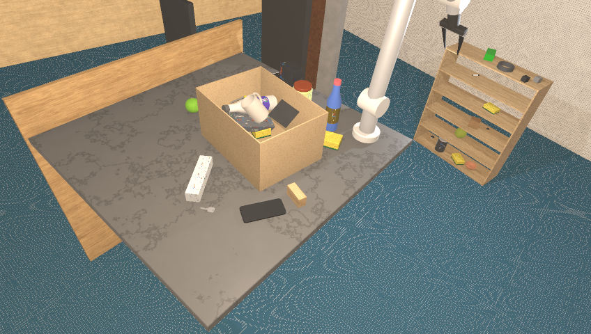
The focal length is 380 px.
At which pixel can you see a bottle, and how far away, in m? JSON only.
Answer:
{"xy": [334, 106], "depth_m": 1.523}

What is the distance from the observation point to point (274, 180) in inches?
53.04

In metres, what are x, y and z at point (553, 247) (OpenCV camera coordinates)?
(1.579, 0.492, 2.296)

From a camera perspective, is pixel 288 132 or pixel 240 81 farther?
pixel 240 81

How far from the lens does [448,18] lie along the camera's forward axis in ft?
5.116

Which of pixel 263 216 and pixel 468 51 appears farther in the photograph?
pixel 468 51

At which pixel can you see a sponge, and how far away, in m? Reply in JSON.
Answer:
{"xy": [332, 140], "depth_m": 1.506}

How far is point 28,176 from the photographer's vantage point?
2.422 metres

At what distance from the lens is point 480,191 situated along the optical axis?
261.0cm

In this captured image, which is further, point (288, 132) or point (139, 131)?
point (139, 131)

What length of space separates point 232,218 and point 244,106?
405 millimetres

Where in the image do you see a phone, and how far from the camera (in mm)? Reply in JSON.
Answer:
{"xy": [262, 210], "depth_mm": 1252}

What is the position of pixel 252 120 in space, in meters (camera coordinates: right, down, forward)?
(-0.168, -0.182, 1.471)

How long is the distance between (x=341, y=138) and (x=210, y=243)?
0.675 metres

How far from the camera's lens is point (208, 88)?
142.1cm

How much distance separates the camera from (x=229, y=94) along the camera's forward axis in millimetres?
1509

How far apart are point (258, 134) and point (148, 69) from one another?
24.67 inches

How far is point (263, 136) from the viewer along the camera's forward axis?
1.538 m

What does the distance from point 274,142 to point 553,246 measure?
2046 mm

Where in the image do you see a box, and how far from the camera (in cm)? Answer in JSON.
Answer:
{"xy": [198, 179], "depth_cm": 129.2}

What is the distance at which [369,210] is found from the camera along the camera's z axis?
2.411 meters
